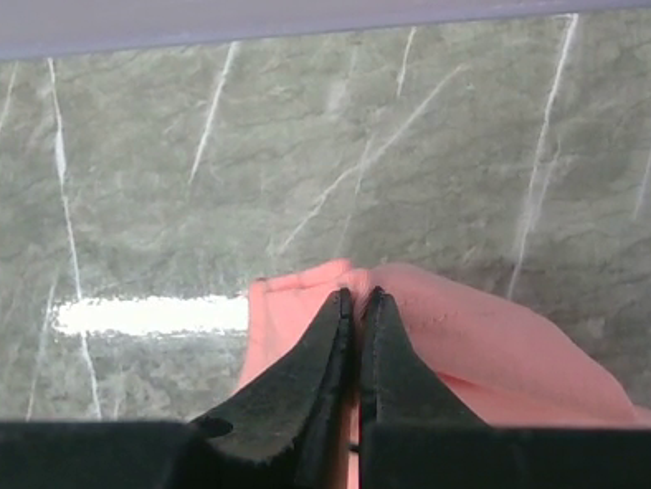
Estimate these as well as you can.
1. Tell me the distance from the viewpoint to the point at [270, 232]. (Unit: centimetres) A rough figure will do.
Roughly 29 cm.
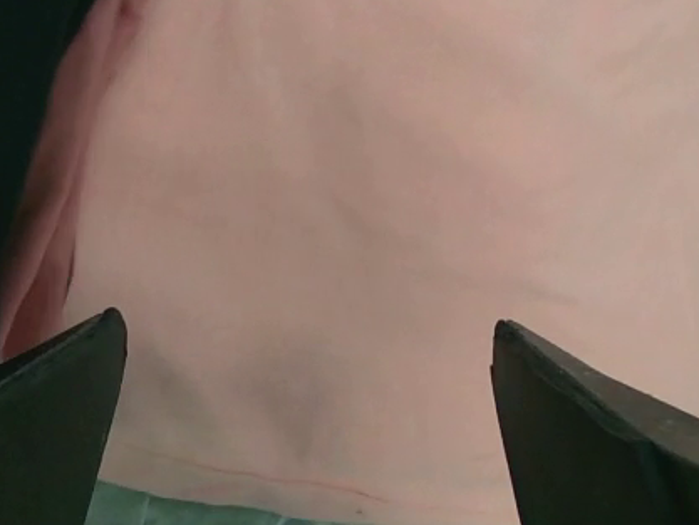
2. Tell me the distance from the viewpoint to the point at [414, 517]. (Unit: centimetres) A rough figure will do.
Roughly 29 cm.
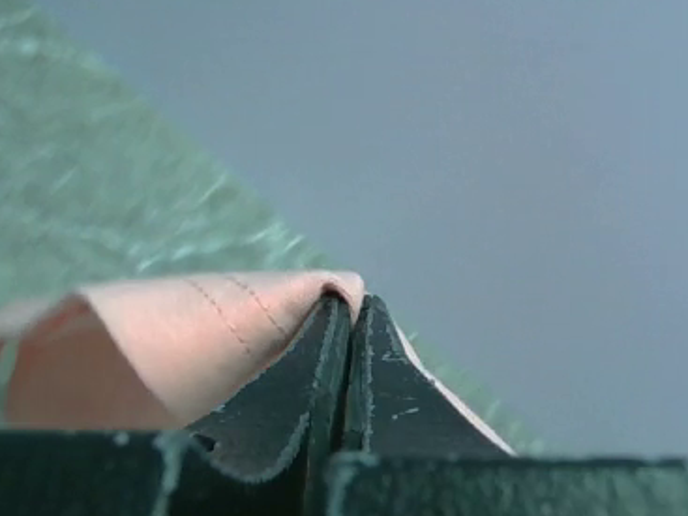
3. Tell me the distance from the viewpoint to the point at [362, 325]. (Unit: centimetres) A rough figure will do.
Roughly 13 cm.
